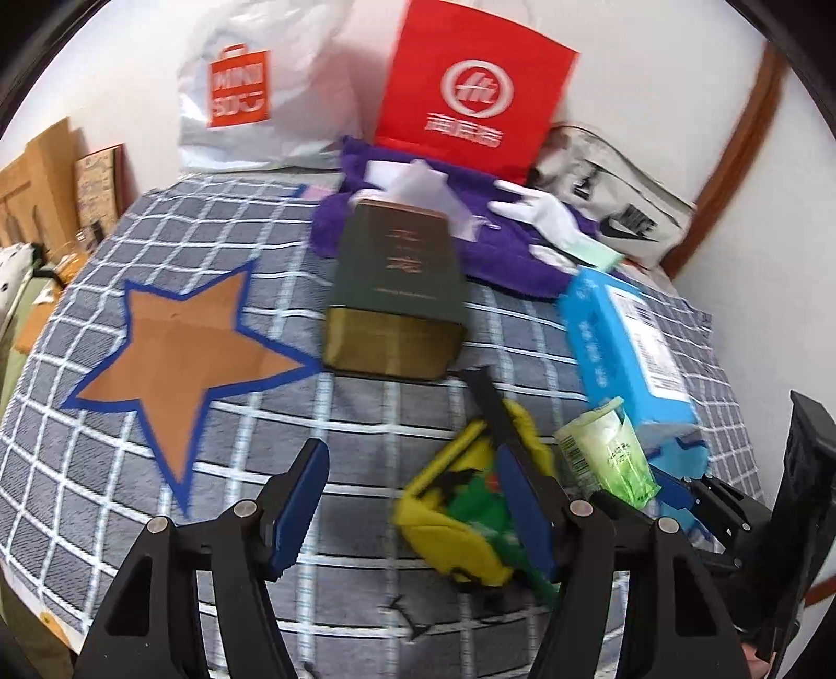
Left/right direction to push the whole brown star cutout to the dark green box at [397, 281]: right.
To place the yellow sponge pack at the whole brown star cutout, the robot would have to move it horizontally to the left in the image.
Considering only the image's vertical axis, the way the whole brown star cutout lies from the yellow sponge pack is up.
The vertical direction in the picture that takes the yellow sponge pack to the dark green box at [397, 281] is up.
